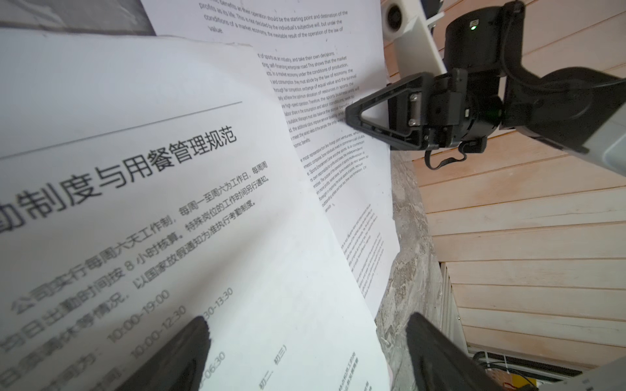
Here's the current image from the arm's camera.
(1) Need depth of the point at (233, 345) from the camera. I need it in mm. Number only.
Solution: 105
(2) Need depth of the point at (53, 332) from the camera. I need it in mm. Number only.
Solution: 64
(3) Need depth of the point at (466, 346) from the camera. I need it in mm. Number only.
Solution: 636
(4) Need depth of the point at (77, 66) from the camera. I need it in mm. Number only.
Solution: 78
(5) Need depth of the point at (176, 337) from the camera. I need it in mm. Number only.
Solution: 79
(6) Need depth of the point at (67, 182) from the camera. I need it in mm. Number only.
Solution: 71
